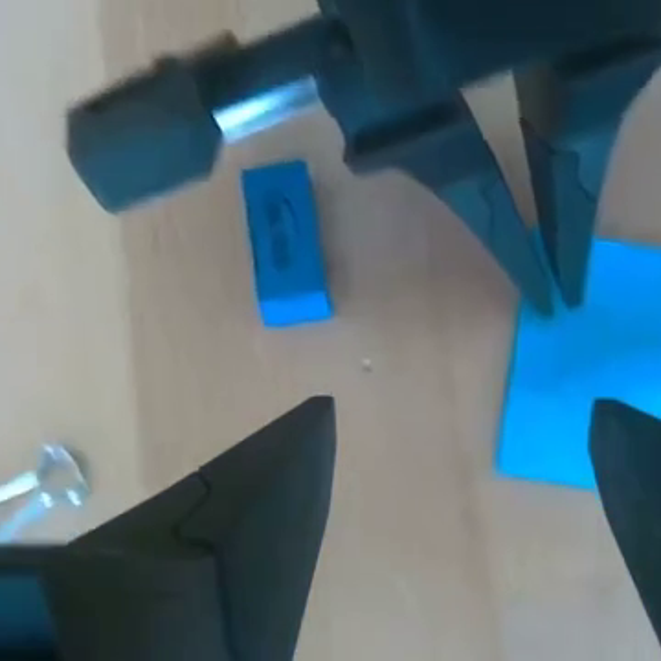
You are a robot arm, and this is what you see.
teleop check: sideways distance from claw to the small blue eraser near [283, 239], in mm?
51 millimetres to the left
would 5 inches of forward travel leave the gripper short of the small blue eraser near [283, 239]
nope
